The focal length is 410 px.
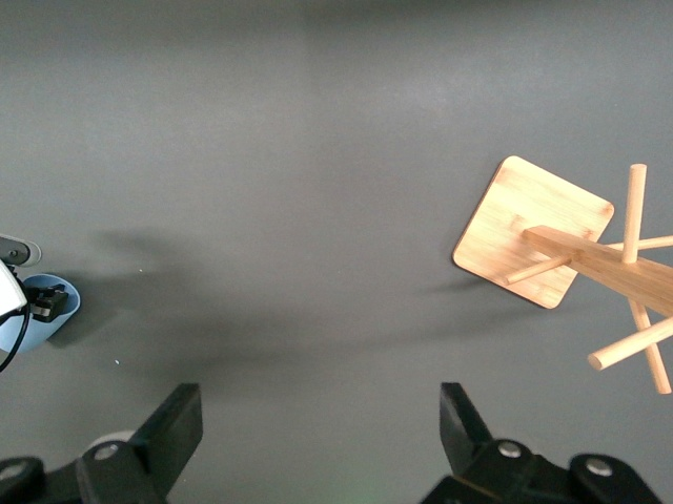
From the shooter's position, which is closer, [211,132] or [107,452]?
[107,452]

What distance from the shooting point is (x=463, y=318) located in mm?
579

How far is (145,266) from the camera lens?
1.969ft

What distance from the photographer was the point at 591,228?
53.4cm

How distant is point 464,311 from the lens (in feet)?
1.89

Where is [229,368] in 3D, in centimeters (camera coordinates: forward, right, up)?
(61.9, -16.7, -17.5)

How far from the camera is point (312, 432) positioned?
628mm

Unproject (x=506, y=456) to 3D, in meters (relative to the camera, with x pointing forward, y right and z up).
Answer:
(0.102, 0.042, -0.051)

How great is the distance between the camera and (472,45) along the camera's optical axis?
20.29 inches

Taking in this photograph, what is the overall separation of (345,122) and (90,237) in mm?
410

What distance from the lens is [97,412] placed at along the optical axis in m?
0.65

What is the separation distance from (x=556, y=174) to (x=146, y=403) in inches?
27.31

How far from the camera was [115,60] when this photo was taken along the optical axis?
0.55 meters

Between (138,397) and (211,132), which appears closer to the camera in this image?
(211,132)

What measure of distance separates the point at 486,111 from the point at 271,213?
31.7cm

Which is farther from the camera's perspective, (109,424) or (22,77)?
(109,424)

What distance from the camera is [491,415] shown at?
60.2cm

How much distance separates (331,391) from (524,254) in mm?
340

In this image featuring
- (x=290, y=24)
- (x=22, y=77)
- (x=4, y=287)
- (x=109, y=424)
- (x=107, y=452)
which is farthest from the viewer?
(x=109, y=424)

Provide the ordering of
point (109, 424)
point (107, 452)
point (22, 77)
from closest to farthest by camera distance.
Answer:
point (107, 452)
point (22, 77)
point (109, 424)

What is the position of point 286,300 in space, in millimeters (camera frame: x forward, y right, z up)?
(594, -77, -69)

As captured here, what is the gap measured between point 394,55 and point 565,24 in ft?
0.70

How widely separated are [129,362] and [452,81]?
625 mm
